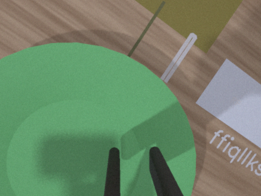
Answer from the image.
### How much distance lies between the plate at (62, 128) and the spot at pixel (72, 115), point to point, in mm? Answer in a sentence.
The 3D distance between the plate at (62, 128) and the spot at pixel (72, 115) comes to 13 millimetres.

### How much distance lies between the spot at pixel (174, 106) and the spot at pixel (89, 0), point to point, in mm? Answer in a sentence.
The 3D distance between the spot at pixel (174, 106) and the spot at pixel (89, 0) comes to 98 millimetres.

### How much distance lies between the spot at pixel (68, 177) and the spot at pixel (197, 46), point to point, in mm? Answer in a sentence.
The 3D distance between the spot at pixel (68, 177) and the spot at pixel (197, 46) comes to 143 millimetres.

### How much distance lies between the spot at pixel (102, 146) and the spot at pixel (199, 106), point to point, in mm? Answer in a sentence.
The 3D distance between the spot at pixel (102, 146) and the spot at pixel (199, 106) comes to 85 millimetres.

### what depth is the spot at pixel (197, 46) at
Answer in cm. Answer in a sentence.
Along the camera's viewing axis, the spot at pixel (197, 46) is 15.4 centimetres out.

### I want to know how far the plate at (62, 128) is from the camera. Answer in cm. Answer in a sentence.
The distance from the camera to the plate at (62, 128) is 14.2 centimetres.

